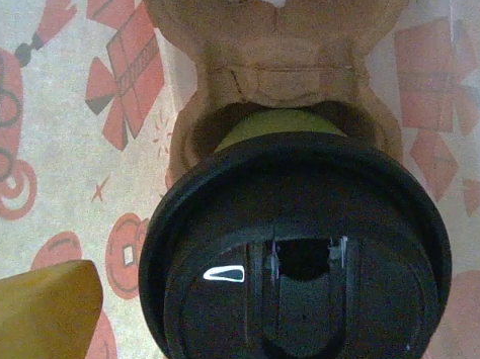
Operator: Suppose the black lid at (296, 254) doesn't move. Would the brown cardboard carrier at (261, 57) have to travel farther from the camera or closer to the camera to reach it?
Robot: Closer.
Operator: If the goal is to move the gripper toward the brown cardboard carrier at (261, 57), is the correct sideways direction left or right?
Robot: Left.
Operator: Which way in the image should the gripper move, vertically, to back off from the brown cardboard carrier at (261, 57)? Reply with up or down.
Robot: Down.
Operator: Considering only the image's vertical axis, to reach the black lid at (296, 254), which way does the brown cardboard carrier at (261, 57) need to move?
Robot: Down.
